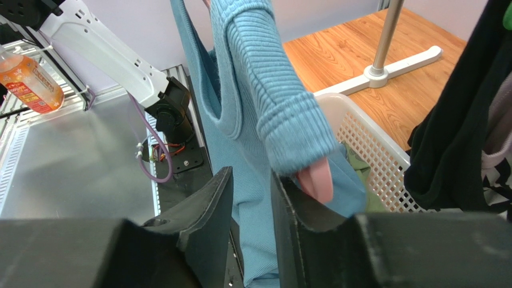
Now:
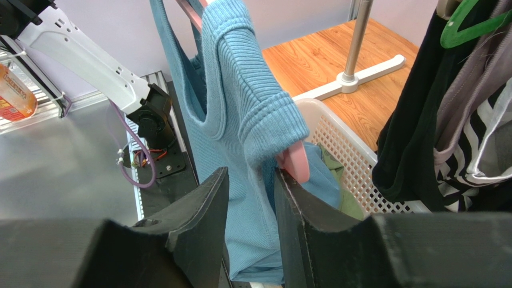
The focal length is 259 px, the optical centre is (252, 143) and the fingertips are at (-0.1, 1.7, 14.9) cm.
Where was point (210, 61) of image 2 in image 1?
[221, 50]
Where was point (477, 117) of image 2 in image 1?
out of view
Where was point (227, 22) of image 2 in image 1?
[238, 1]
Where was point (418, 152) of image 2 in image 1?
[461, 154]
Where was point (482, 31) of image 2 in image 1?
out of view
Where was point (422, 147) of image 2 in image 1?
[467, 149]
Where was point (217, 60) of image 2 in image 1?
[227, 49]
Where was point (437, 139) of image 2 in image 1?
[484, 140]
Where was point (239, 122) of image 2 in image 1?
[256, 123]
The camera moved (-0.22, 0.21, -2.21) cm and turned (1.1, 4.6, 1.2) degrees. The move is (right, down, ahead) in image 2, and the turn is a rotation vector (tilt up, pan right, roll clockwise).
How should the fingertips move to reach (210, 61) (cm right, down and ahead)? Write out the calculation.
In image 1: (221, 50)
Lens distortion: small
With the camera's turn undone = (221, 50) rotated by (-1.1, -4.6, -1.2) degrees = (198, 55)
Disparity in x = 198 - 210 = -12 px
Pixels from centre = 198 - 252 = -54 px
Depth = (focal length * move right - pixels from centre * move ahead) / disparity = (259 * (-0.22) - (-54) * (-2.21)) / (-12) = (-56.98 - 119.34) / (-12) = -176.32 / (-12) = 14.7 cm
Right of the camera = (x - centre x) * depth / focal length = (210 - 252) * 14.7 / 259 = -2.4 cm
Down from the camera = (y - centre y) * depth / focal length = (61 - 143) * 14.7 / 259 = -4.7 cm
From the fingertips = (right, down, depth) - fingertips = (-2.4, -4.7, 14.7) - (-0.1, 1.7, 14.9) = (-2.3, -6.4, -0.2) cm
Between the fingers? no
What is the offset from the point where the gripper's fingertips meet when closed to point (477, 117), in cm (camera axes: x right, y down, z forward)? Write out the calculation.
In image 1: out of view, so can't triangulate
Depth by eye: about 24.8 cm
Right of the camera: about 21.8 cm
Down from the camera: about -2.5 cm
From the fingertips = (right, down, depth) - fingertips = (21.8, -2.5, 24.8) - (-0.1, 1.7, 14.9) = (21.9, -4.2, 9.9) cm
Between the fingers? no
